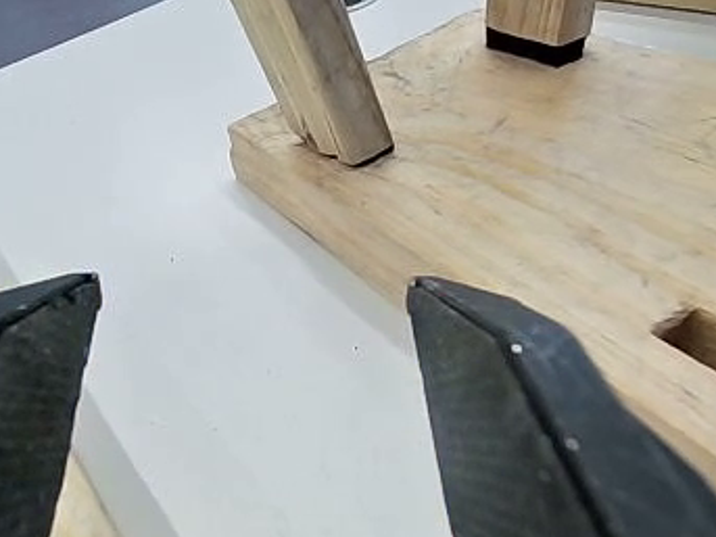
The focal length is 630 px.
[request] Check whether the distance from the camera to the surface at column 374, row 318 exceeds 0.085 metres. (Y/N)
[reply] Y
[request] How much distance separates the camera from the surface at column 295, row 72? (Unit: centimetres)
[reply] roughly 19.3 centimetres
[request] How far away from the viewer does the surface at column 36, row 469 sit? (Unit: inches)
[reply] roughly 2.8 inches
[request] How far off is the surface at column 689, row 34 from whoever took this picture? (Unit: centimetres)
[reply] roughly 30.6 centimetres
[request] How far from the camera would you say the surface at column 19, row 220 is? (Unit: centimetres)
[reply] roughly 25.8 centimetres
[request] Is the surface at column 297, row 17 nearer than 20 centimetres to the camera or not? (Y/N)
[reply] Y
